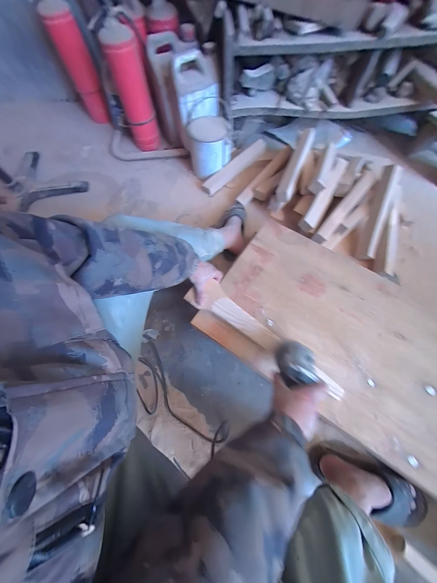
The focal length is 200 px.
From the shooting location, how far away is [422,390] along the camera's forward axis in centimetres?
50.1

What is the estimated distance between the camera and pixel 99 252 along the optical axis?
0.305 m

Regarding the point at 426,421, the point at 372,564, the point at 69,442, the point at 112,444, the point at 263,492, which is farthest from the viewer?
the point at 426,421

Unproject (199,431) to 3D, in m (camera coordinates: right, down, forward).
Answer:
(-0.053, 0.395, 0.558)

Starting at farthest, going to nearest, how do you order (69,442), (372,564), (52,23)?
(52,23) > (372,564) > (69,442)

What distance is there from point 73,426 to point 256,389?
1.870 ft

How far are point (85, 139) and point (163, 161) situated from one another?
0.465 meters

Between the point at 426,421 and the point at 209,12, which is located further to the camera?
the point at 209,12

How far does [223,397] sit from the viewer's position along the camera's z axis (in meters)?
0.603

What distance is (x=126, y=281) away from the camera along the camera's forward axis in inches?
13.91

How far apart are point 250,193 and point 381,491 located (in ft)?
3.232

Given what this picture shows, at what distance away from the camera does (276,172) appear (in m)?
0.840

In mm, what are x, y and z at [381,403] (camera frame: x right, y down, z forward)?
(401, 275, 488)

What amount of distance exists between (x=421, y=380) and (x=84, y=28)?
1.621 metres

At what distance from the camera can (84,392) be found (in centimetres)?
15.5

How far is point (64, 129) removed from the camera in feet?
3.489

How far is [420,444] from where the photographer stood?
461mm

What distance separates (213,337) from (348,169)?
84.1 cm

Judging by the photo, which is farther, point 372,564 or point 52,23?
point 52,23

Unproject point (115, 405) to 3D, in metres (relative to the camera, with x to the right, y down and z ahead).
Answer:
(-0.097, 0.108, 0.187)

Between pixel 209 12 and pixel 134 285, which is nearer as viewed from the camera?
pixel 134 285

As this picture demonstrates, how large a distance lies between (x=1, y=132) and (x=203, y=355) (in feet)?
5.335

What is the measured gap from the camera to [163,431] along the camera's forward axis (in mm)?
560
